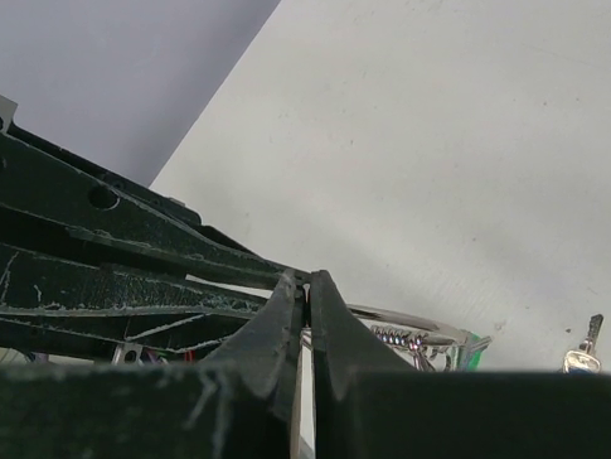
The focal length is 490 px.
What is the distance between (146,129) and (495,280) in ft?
1.954

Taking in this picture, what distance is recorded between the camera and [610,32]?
0.440m

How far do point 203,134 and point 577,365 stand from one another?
0.580m

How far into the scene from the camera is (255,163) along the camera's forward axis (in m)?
0.657

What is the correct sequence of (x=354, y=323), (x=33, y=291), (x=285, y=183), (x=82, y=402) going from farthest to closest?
1. (x=285, y=183)
2. (x=33, y=291)
3. (x=354, y=323)
4. (x=82, y=402)

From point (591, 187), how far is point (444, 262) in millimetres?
140

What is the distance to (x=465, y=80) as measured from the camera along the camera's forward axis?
0.513 meters

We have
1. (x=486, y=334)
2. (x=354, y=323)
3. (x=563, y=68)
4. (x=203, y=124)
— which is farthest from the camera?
(x=203, y=124)

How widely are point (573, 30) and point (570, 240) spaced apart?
8.32 inches

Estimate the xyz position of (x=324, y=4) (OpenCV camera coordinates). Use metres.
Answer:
(0.027, -0.319, 0.687)

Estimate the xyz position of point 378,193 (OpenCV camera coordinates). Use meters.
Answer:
(0.079, -0.039, 0.528)

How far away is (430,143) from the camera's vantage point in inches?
20.13

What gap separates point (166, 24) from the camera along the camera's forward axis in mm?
726

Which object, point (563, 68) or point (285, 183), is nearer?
point (563, 68)

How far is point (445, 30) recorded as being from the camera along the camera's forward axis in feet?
1.800

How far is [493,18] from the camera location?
0.518m

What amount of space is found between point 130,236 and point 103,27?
0.635 m

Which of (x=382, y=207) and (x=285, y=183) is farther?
(x=285, y=183)

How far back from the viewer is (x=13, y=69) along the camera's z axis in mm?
644

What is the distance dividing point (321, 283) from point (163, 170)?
69.3cm

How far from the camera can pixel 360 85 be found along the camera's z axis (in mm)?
595

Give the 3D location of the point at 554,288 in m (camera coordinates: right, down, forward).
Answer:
(0.205, 0.048, 0.398)

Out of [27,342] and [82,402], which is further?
[27,342]
